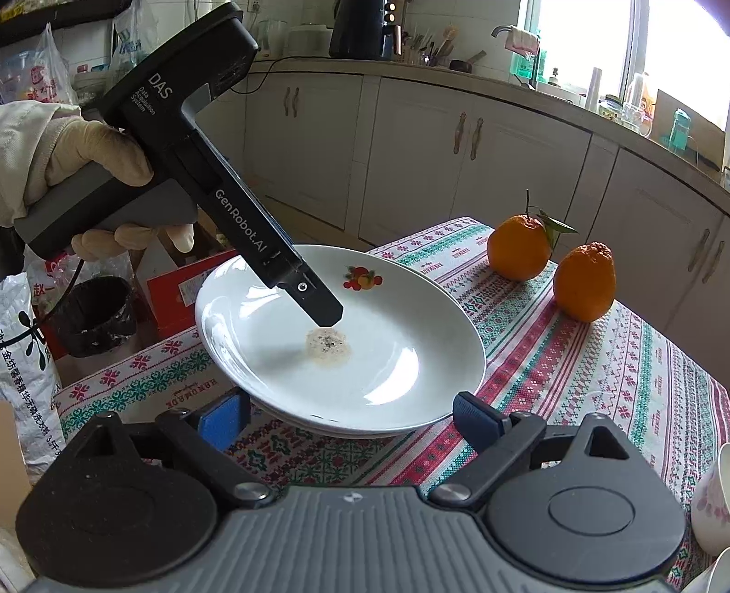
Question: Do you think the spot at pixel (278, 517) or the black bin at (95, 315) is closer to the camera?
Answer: I'd say the spot at pixel (278, 517).

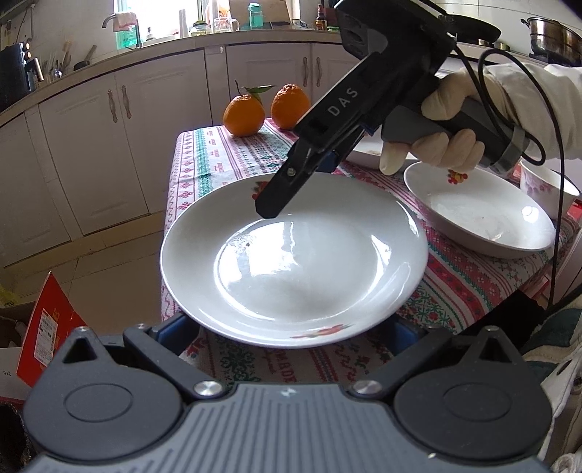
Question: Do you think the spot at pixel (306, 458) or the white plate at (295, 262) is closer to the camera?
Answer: I'd say the spot at pixel (306, 458).

